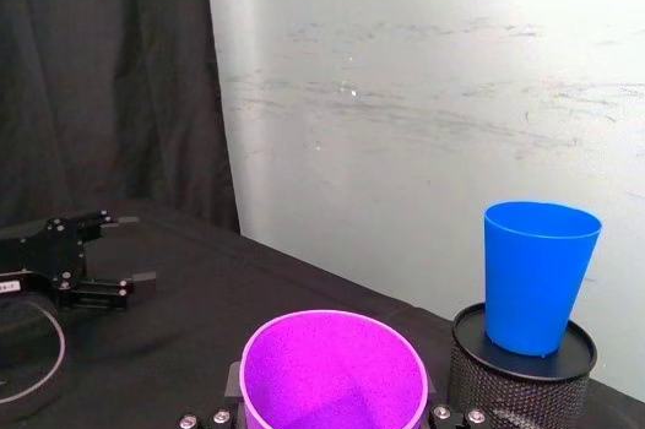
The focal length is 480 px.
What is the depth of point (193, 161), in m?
1.006
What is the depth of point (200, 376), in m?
0.421
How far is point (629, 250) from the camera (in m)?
0.615
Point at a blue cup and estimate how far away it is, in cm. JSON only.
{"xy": [540, 244], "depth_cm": 25.7}
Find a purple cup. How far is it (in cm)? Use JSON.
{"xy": [332, 381], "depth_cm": 16.6}
